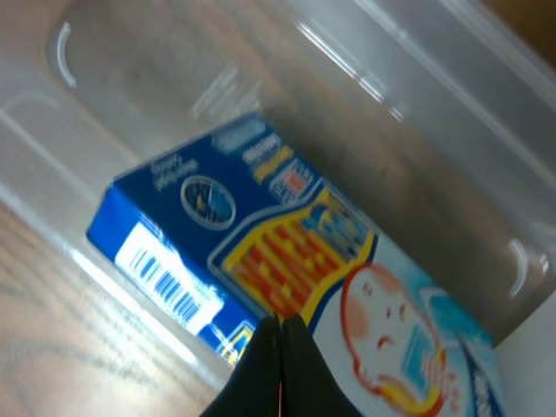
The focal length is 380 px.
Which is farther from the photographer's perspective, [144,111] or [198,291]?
[144,111]

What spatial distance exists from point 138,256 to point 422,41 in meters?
0.176

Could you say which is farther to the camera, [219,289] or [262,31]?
[262,31]

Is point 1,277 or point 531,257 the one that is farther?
point 1,277

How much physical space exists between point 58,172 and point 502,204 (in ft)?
0.816

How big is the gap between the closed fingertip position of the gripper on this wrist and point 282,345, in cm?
2.1

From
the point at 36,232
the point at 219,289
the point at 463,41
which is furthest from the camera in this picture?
the point at 36,232

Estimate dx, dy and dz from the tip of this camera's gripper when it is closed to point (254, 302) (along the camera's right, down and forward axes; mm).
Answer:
(-8, -6, 19)

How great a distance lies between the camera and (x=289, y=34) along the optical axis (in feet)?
0.649

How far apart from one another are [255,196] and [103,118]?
0.388ft

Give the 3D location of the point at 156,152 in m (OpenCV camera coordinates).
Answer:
(-0.067, -0.031, 0.210)

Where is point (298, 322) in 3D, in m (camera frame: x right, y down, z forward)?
(0.005, 0.027, 0.087)

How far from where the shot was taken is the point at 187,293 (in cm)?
11.1

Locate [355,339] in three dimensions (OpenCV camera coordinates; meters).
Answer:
(0.027, 0.046, 0.132)

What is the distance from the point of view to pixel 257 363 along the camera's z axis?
0.068m

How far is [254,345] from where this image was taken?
7.5cm

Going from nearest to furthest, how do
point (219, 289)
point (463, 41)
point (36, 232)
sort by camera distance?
point (219, 289) → point (463, 41) → point (36, 232)

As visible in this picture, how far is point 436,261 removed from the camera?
0.682 feet

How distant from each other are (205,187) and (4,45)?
17.0cm

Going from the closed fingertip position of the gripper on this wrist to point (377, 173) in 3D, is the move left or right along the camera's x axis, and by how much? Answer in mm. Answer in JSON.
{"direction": "right", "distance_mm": 54}

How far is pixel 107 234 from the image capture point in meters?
0.115

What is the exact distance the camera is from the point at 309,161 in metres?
0.206

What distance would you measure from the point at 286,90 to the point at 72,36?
0.122m

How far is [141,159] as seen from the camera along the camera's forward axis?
0.692ft

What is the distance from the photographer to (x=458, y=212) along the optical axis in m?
0.204

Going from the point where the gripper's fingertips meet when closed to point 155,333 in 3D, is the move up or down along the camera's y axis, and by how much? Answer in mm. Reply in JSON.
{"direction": "down", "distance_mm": 40}

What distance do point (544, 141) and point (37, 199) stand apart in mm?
284
